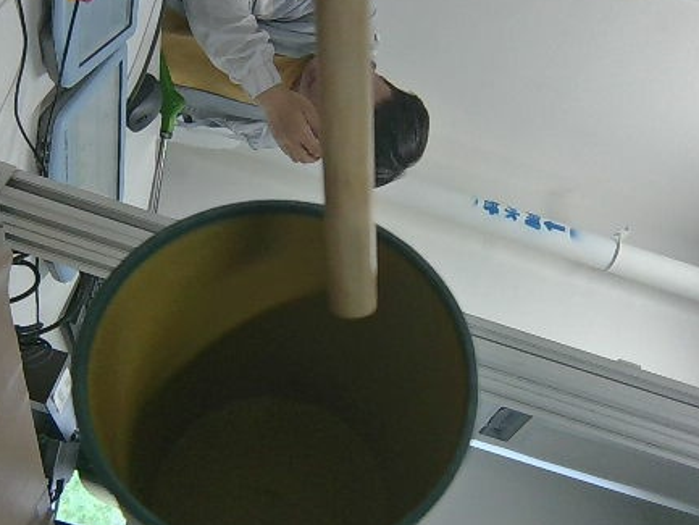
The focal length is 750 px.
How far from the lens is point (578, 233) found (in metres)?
2.73

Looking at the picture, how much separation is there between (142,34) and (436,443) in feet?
3.54

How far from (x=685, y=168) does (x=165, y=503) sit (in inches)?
114.33

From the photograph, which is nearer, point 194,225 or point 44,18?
point 194,225

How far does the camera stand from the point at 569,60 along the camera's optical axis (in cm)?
256.1

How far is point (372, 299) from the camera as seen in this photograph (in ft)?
0.53

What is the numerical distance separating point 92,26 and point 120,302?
806 mm

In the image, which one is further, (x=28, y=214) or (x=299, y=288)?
(x=28, y=214)

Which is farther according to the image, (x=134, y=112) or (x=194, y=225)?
(x=134, y=112)

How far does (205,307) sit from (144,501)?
2.16 inches

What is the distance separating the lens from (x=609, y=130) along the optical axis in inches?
107.15

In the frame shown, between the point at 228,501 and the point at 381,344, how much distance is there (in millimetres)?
59

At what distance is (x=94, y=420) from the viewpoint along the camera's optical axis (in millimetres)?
137

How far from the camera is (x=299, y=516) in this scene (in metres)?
0.19

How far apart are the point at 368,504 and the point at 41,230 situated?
42.1cm

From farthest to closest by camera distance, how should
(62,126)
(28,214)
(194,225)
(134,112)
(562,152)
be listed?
(562,152)
(134,112)
(62,126)
(28,214)
(194,225)

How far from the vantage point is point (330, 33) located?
128 mm

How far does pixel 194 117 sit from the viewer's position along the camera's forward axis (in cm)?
167.1

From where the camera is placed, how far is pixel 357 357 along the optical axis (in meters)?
0.19

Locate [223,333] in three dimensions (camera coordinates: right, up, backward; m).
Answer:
(-0.033, -0.018, -0.193)

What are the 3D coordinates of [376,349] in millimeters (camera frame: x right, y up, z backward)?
(7, -22, -187)

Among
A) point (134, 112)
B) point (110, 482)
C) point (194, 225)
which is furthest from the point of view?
point (134, 112)

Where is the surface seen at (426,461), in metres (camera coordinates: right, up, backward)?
(0.018, -0.046, -0.176)
